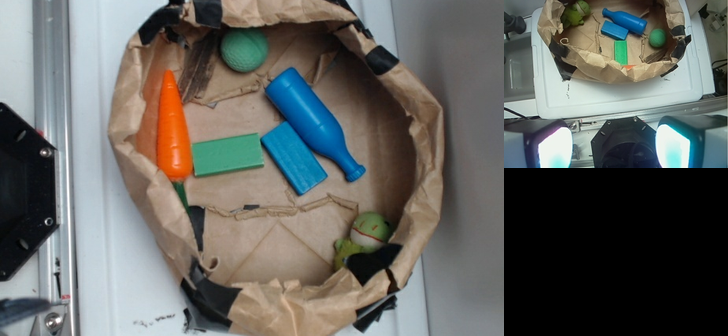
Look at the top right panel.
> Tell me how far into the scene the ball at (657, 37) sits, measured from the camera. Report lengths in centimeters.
24.8 cm.
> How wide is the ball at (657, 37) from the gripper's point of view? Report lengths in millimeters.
38 mm.
